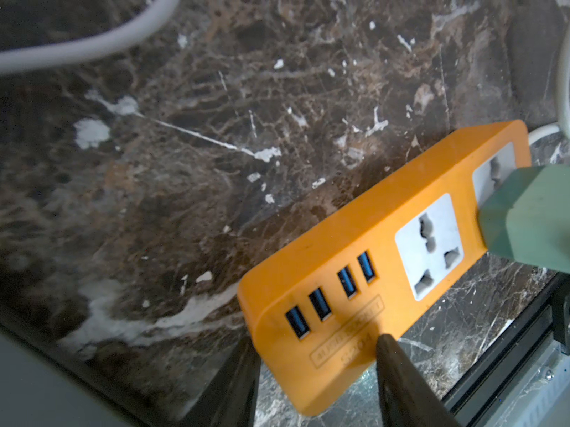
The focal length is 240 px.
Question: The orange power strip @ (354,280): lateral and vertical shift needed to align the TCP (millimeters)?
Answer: 15 mm to the right; 28 mm up

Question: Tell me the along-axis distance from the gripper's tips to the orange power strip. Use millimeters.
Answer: 6 mm

